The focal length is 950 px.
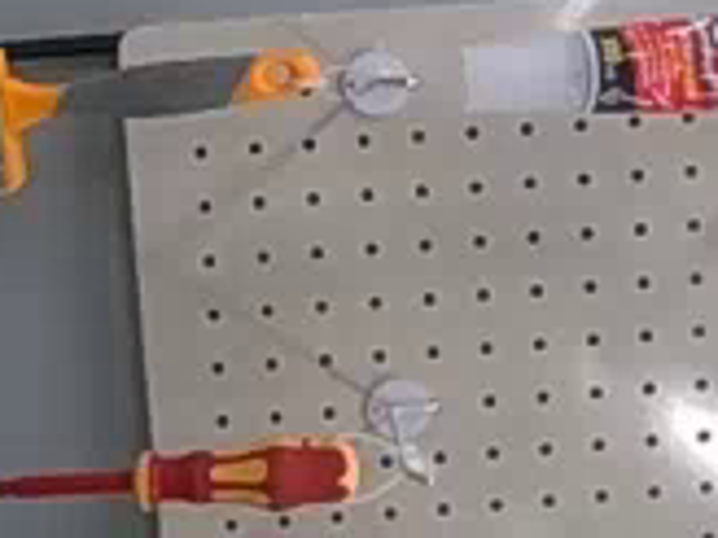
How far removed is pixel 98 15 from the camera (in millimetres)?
520

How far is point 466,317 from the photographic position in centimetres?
51.4

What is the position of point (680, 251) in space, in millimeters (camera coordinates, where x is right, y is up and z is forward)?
(172, 10, 513)

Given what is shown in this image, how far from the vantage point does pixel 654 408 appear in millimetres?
524

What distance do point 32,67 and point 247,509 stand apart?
27.0 centimetres

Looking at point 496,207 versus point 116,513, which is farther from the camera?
point 116,513

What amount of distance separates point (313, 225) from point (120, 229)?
0.113m

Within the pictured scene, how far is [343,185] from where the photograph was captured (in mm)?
504

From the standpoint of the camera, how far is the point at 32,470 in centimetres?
55.6

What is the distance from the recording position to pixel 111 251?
535mm

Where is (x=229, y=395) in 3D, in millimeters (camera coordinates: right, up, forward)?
(-70, -68, 517)

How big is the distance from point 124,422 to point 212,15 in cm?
23.8

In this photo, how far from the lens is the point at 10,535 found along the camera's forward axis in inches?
22.09

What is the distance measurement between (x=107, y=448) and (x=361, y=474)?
0.491 ft

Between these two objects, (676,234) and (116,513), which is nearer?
(676,234)

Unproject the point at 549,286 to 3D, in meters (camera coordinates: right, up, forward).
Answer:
(0.101, -0.009, 0.513)

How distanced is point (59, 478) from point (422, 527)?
199 mm

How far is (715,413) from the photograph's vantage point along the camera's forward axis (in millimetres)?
526

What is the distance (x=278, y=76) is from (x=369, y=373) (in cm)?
18.0

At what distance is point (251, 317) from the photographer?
0.512 m
